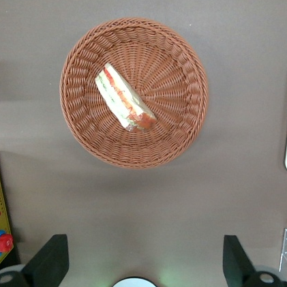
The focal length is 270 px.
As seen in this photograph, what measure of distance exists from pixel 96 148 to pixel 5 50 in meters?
0.276

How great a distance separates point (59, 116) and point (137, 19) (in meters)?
0.269

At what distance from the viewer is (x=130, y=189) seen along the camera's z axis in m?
0.644

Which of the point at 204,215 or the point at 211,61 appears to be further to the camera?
the point at 204,215

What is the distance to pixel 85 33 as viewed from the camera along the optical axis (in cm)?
50.6

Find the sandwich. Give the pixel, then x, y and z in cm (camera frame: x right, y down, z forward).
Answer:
(123, 98), at (-3.5, -8.1, 48.7)

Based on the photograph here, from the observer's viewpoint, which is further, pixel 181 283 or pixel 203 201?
pixel 181 283

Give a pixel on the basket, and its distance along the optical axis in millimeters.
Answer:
(179,69), 552 millimeters

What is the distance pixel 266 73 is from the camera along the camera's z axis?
54.8 cm

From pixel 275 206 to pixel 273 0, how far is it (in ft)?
1.518

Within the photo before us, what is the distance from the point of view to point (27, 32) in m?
0.569

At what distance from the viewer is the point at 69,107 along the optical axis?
1.807ft

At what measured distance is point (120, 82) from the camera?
0.504 m

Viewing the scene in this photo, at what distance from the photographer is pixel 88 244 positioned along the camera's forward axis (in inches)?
27.31

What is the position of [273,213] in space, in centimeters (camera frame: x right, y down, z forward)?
(32.8, 17.7, 63.2)

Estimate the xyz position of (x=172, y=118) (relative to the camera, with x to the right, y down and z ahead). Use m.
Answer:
(0.065, -0.055, 0.583)

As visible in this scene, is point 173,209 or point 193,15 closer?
point 193,15

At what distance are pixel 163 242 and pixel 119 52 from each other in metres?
0.471

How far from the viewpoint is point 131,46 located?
0.548 m
